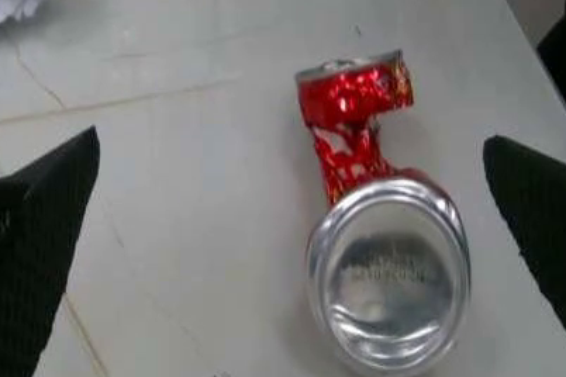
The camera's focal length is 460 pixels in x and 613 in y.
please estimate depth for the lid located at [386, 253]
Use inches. about 6.1 in
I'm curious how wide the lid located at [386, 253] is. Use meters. about 0.054 m
